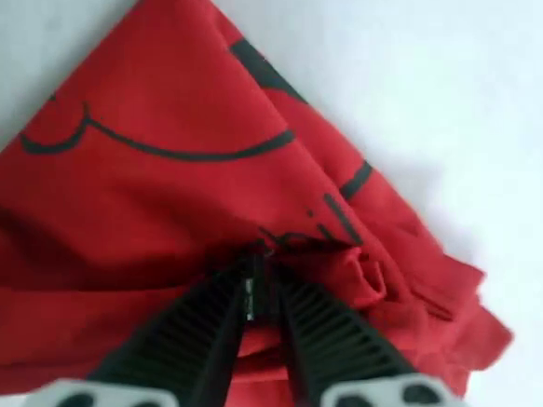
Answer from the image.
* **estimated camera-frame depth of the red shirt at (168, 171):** 0.13 m
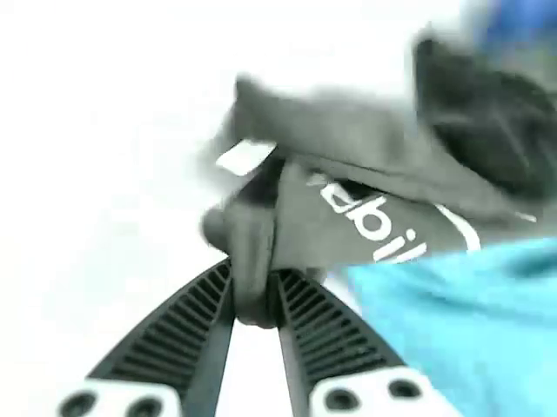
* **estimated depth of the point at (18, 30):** 0.27 m
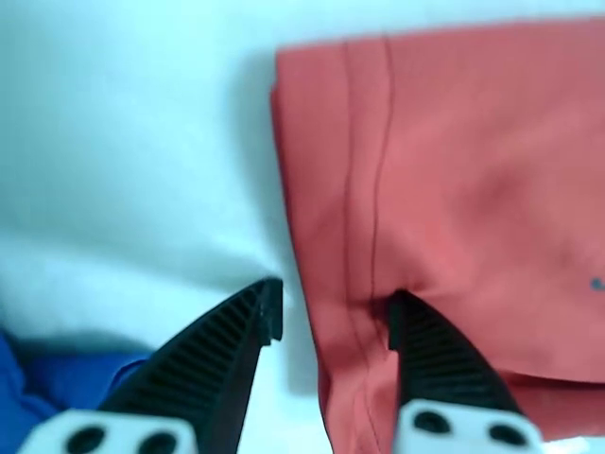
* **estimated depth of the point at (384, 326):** 0.14 m
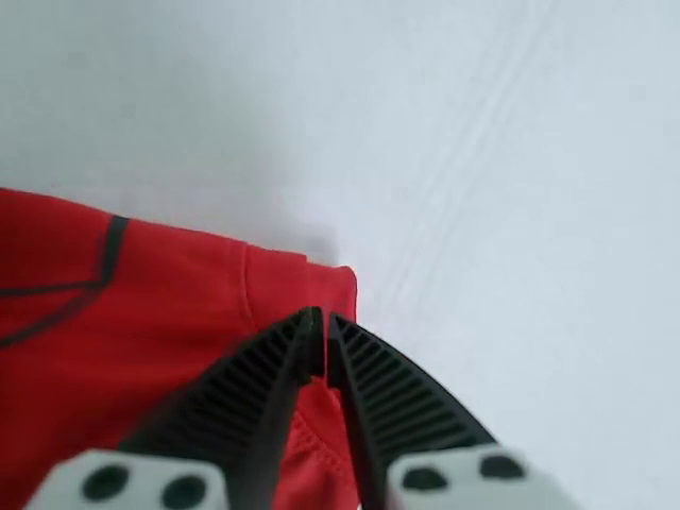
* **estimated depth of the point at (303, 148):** 0.16 m
